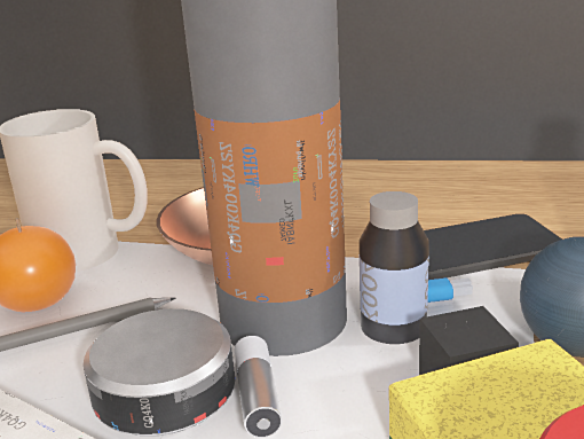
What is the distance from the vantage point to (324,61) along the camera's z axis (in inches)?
15.73

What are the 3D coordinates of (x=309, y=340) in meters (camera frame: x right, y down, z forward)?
(0.011, 0.078, 0.461)

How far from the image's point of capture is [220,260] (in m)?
0.45

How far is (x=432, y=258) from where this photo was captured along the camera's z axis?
55.1 cm

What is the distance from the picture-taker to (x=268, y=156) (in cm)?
40.5

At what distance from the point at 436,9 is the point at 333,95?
462 millimetres

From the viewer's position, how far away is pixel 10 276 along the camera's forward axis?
1.631 ft

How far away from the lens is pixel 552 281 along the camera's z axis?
0.41m

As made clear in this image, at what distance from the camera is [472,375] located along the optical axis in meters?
0.37

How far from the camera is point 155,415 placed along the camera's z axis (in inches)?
15.32

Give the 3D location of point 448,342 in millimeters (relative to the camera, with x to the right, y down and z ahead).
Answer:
(86, 67, 394)

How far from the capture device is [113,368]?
0.40 metres

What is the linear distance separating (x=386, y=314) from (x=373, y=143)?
47.4 cm

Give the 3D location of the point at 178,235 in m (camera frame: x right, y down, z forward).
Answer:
(-0.094, 0.013, 0.596)
